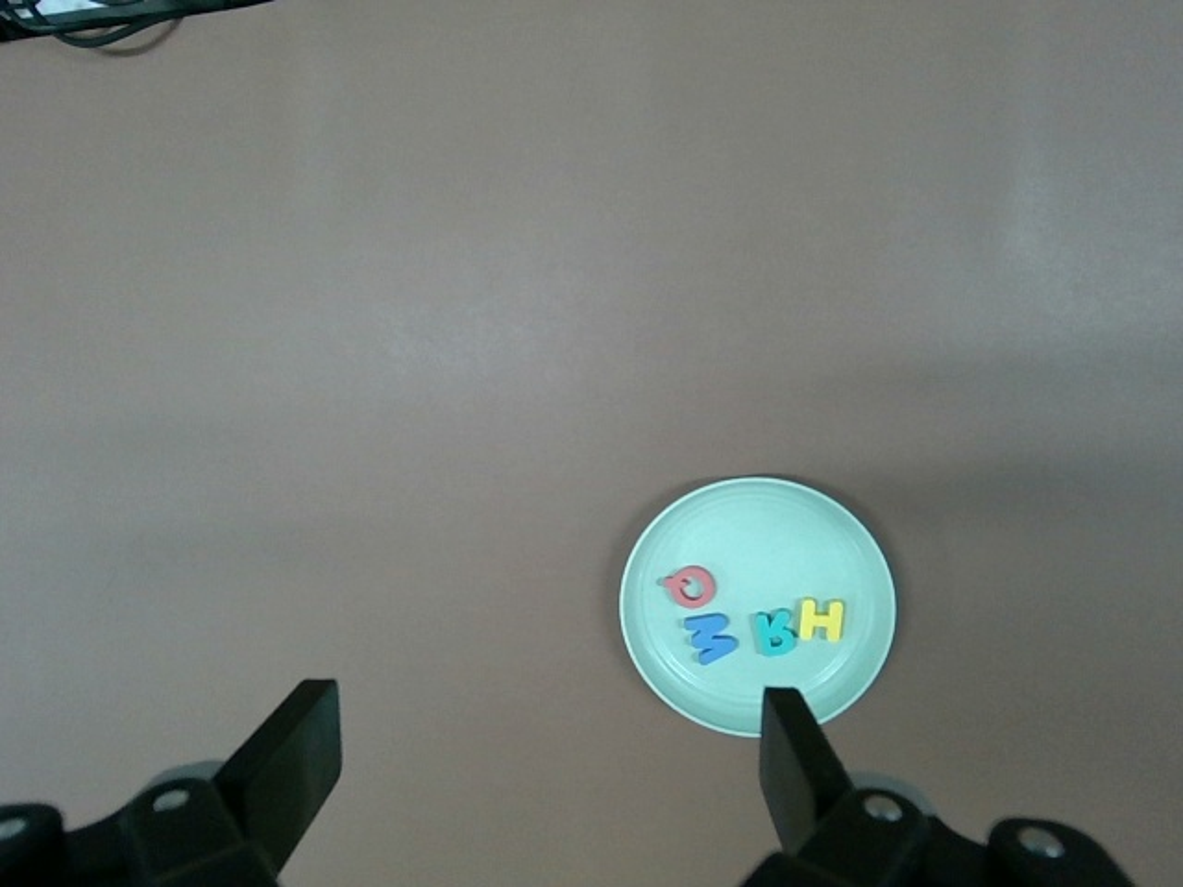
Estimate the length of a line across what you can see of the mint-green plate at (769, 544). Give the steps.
Actual span ≈ 20.1 cm
Opposite edges: (623, 630), (891, 578)
Apparent span = √((891 − 623)² + (630 − 578)²) = 273 px
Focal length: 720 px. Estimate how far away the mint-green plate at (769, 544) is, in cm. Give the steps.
Distance from the camera = focal length × actual span / apparent span = 720 × 20.1 / 273 = 53.0 cm
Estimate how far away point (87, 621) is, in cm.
64.3
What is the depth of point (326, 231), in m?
0.565
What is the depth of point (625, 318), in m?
0.541
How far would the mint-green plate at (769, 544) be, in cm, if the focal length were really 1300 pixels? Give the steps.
Distance from the camera = focal length × actual span / apparent span = 1300 × 20.1 / 273 = 95.7 cm
